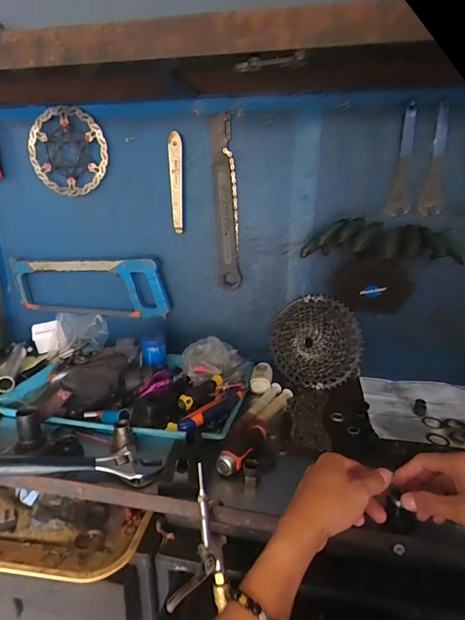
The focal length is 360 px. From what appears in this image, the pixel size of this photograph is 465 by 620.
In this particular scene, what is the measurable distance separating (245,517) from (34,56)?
2.347 feet

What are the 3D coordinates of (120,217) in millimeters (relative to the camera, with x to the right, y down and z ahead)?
(-256, -211, 833)

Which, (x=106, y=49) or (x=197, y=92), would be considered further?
(x=197, y=92)

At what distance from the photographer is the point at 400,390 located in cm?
74.4

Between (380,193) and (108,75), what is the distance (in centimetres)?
57.5

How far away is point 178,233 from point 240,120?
10.00 inches

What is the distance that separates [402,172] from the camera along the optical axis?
0.66 metres

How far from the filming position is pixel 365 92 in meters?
0.63

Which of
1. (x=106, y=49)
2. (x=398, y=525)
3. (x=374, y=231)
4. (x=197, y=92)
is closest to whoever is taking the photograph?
(x=398, y=525)

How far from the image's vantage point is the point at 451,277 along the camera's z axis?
2.096 ft

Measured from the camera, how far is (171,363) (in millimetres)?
894

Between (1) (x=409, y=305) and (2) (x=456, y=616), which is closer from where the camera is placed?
(2) (x=456, y=616)

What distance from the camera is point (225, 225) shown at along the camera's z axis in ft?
2.51

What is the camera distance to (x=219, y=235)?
76.9 cm

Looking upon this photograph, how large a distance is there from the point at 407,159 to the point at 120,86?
0.56m

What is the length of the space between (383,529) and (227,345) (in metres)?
0.47

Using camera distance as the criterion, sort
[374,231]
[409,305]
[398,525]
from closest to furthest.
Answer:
[398,525]
[374,231]
[409,305]

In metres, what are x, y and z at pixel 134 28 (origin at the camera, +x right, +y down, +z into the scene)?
(-0.134, -0.386, 0.500)

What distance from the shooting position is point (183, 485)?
0.48 metres

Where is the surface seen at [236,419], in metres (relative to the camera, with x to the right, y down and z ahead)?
(0.006, 0.185, 0.617)

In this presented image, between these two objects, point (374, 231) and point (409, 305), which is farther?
point (409, 305)

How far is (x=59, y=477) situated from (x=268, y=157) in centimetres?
65.0

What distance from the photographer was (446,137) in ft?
2.03
